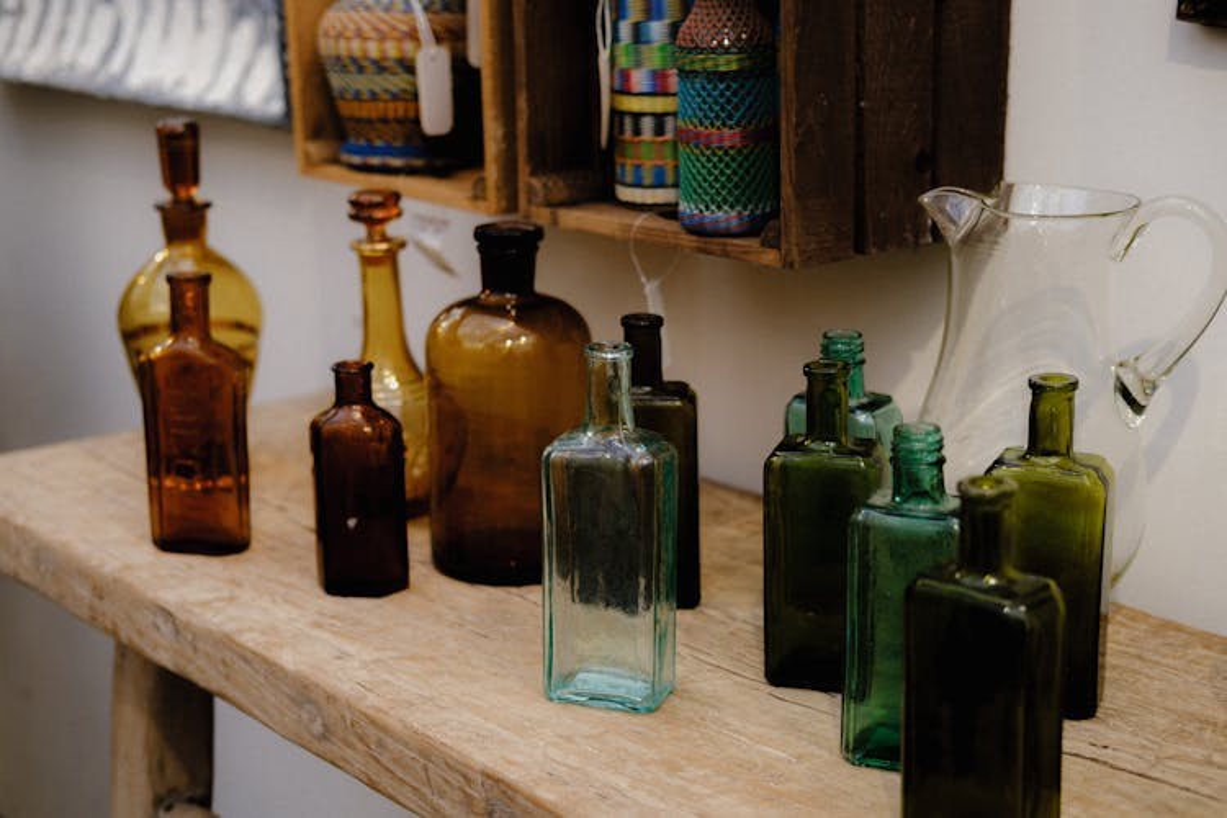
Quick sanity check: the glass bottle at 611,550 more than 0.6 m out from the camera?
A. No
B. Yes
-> B
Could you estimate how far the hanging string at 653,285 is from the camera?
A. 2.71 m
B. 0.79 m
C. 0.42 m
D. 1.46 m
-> D
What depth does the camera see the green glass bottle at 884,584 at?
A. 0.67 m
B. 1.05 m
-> B
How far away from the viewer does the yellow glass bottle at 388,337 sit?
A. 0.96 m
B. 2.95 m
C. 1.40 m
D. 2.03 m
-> C
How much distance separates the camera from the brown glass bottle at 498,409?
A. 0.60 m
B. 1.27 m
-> B
